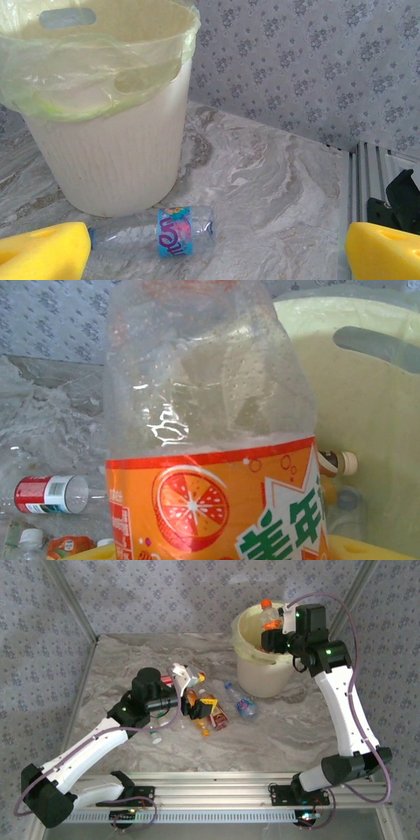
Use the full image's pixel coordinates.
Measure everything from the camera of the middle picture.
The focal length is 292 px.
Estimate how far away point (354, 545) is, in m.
0.081
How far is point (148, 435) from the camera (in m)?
0.068
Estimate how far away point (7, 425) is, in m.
0.627
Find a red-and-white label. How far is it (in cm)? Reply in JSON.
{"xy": [48, 493], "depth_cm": 46.2}
